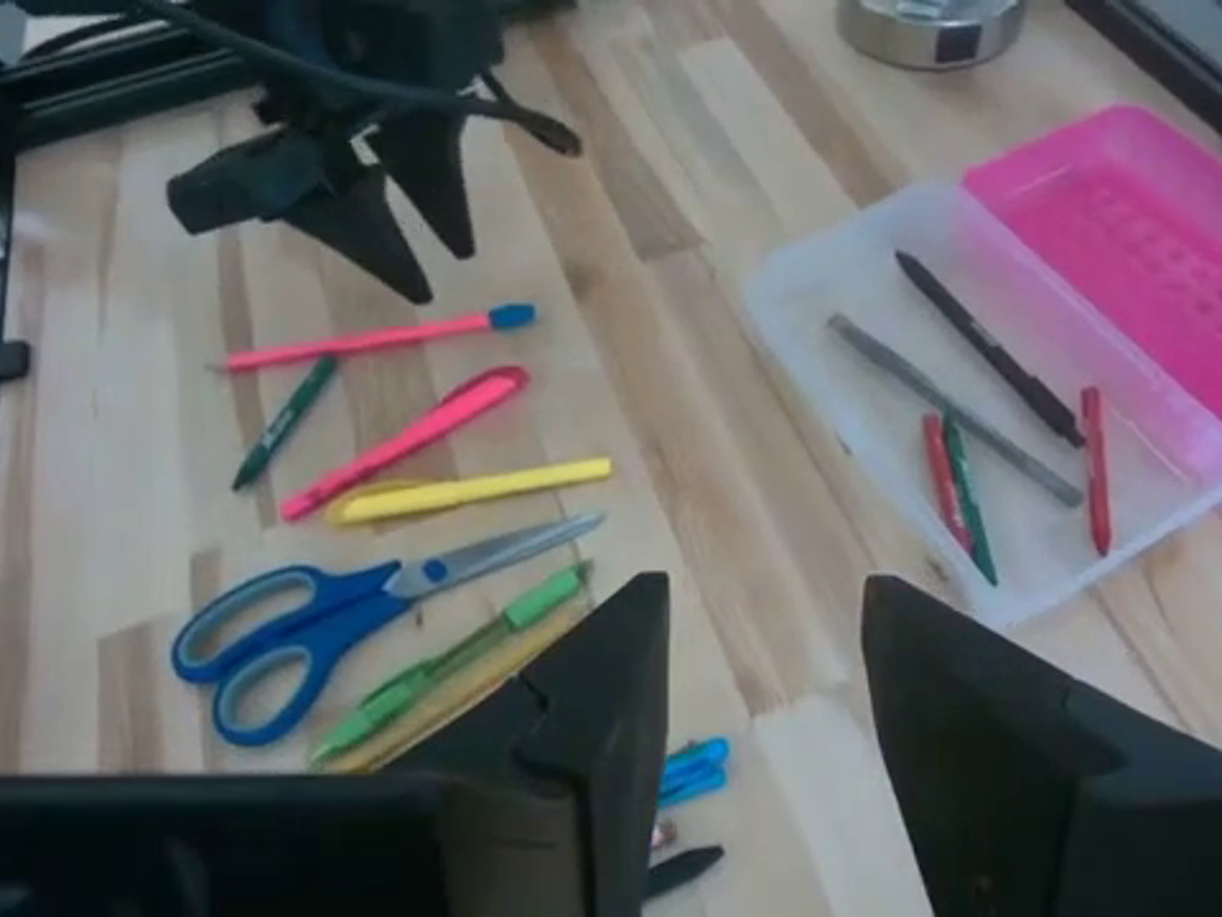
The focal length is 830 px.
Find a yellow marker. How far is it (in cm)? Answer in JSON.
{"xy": [395, 497], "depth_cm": 39.8}
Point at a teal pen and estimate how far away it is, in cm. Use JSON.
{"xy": [306, 396], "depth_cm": 44.0}
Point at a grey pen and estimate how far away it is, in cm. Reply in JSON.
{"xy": [843, 327], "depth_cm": 43.5}
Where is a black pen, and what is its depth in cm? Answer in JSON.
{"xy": [1029, 385], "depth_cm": 40.1}
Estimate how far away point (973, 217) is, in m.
0.430
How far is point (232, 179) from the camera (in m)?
0.301
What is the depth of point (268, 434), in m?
0.426
